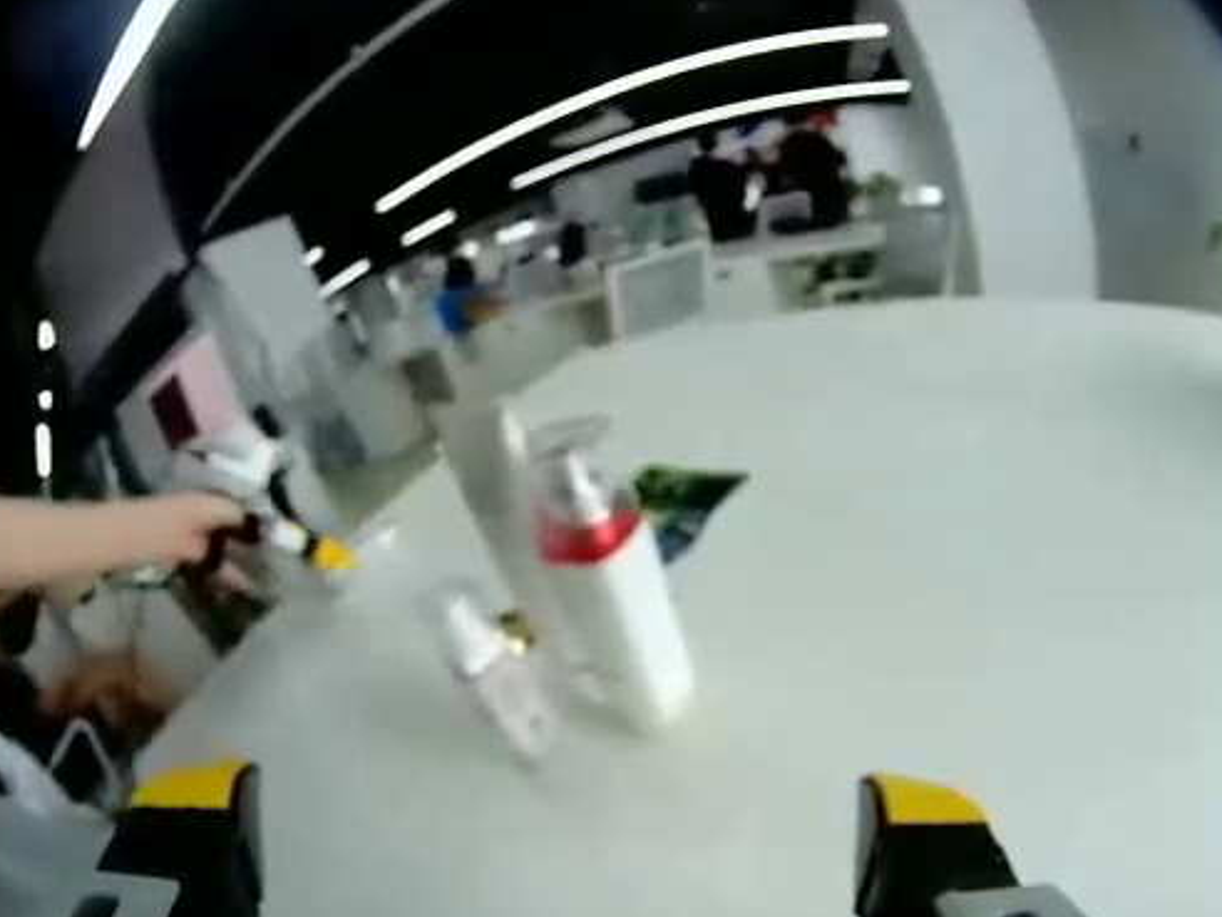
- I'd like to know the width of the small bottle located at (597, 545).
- 1.9 inches
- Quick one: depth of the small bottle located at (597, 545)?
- 8.2 inches
